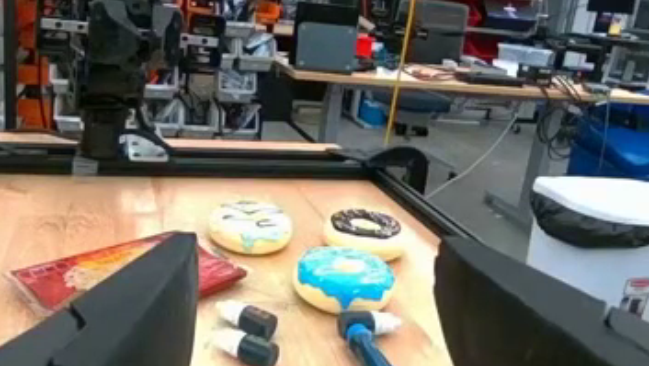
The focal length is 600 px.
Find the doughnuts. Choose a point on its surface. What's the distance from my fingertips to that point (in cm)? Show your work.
Where the fingertips would meet: at (314, 256), depth ≈ 10.9 cm
Doughnuts: at (350, 278), depth ≈ 48.0 cm
Forward = object depth − fingertip depth = 48.0 − 10.9 = 37.1 cm
Right of the fingertips ≈ 6.5 cm
Down from the fingertips ≈ 8.1 cm
Straight-line distance = √(forward² + right² + down²) = √(37.1² + 6.5² + 8.1²) = 38.5 cm
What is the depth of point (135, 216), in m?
0.634
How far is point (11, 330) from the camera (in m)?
0.420
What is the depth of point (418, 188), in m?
0.853
